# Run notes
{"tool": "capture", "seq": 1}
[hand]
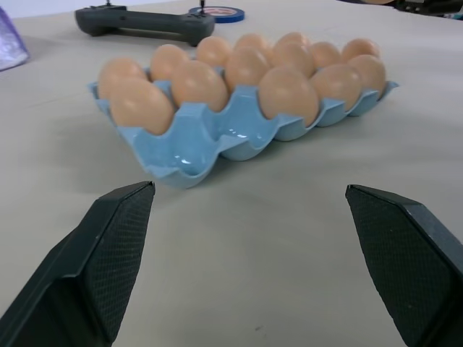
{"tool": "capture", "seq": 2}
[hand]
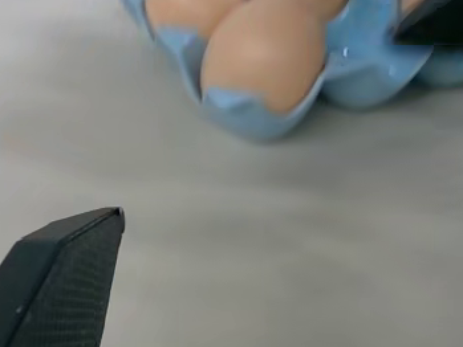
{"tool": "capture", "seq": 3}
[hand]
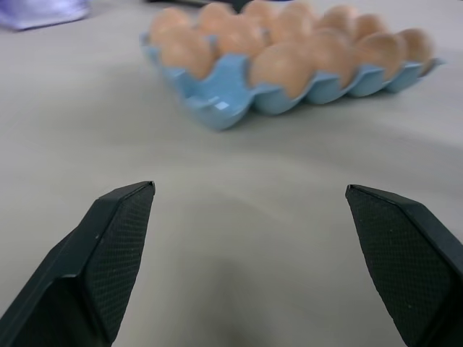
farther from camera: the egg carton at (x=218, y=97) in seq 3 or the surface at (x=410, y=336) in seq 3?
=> egg carton at (x=218, y=97) in seq 3
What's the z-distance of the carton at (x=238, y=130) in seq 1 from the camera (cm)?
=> 21.3
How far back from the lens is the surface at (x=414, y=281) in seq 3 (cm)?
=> 6.6
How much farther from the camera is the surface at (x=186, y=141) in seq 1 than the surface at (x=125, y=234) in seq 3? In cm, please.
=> 11.4
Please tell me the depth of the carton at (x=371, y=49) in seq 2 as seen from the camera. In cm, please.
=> 21.3
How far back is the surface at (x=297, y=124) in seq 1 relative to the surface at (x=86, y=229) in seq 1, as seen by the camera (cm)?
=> 13.4
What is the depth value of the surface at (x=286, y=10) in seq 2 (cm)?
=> 19.0
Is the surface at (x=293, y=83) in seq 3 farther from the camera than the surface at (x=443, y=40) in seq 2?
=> yes
